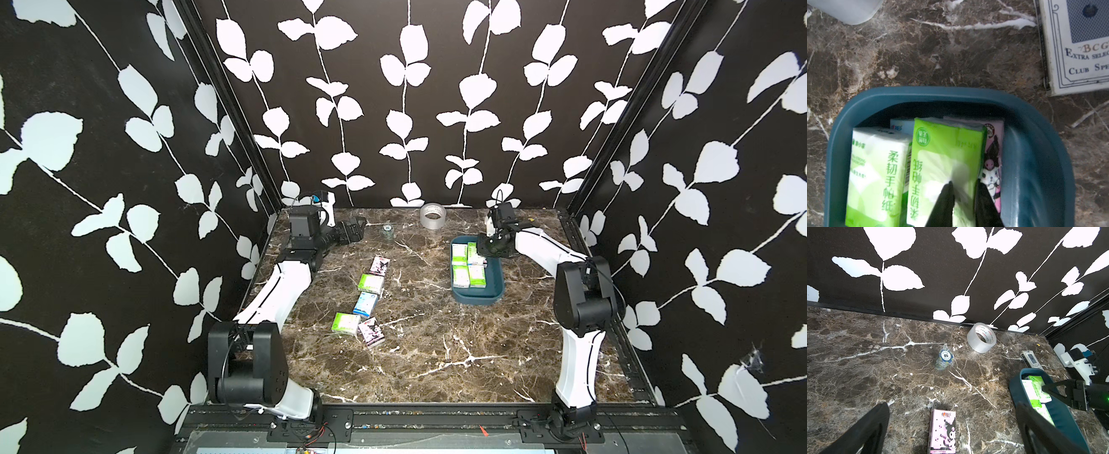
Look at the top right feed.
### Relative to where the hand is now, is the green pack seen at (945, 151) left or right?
Left, as far as I can tell.

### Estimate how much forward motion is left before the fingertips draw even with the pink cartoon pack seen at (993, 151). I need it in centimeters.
2.3 cm.

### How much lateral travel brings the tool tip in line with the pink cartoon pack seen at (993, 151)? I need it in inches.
0.9 in to the right, approximately.

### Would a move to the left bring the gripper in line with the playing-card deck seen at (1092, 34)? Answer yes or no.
No

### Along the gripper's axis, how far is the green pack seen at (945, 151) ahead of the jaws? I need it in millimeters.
That'd be 10 mm.

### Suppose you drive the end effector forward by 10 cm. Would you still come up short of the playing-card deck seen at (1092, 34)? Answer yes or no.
No

